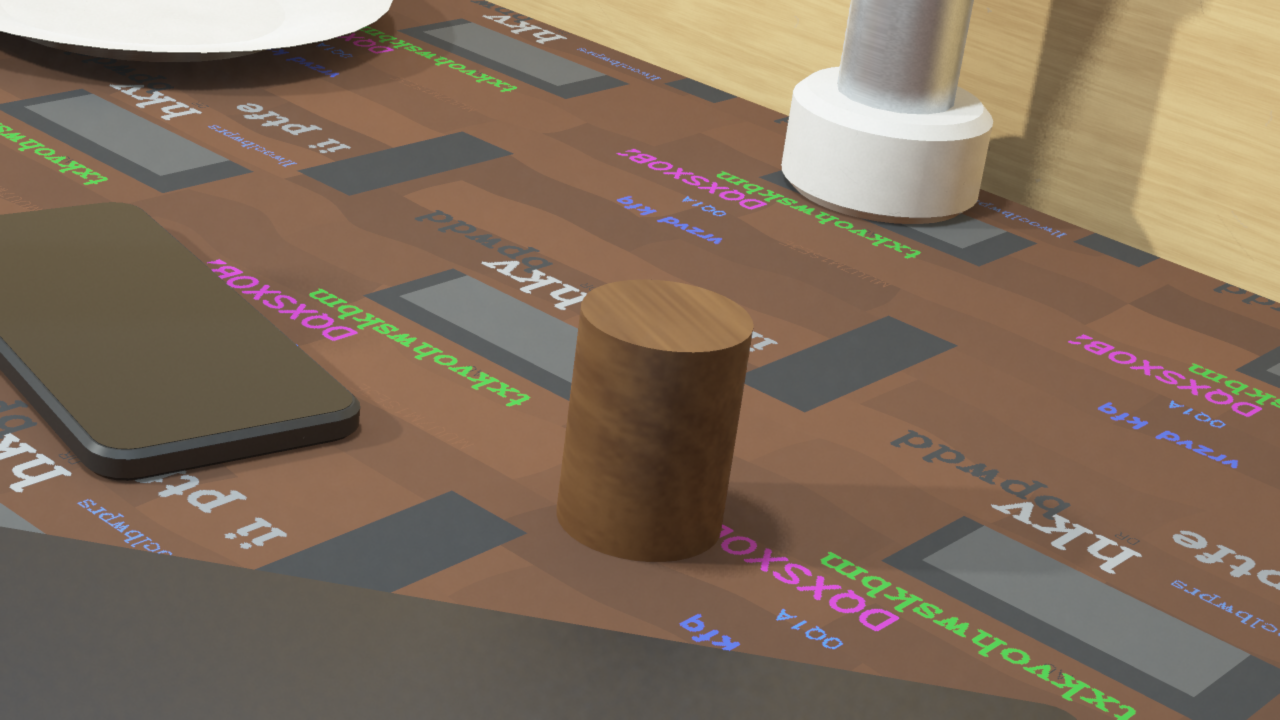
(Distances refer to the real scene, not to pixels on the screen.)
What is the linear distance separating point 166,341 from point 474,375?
0.266 ft

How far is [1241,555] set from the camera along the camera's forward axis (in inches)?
21.38

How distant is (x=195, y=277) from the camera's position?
598 millimetres

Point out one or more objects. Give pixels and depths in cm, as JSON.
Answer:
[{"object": "phone", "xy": [150, 349], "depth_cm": 55.4}]

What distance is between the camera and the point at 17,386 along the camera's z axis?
54.0 cm

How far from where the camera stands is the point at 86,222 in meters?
0.62

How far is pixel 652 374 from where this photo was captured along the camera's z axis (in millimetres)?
484

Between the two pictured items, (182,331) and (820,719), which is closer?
(820,719)

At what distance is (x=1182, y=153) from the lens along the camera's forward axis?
747 millimetres

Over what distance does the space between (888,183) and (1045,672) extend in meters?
0.27

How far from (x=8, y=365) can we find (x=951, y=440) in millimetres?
245

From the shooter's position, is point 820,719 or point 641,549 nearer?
point 820,719

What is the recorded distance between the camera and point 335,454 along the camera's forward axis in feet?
1.75

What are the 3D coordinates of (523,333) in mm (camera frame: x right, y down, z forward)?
(-33, -7, 611)

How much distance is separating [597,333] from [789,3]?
0.38 meters

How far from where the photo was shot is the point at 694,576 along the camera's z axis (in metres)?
0.50

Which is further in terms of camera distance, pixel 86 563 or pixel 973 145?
pixel 973 145

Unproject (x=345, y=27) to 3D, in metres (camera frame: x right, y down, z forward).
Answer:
(-0.108, -0.122, 0.798)
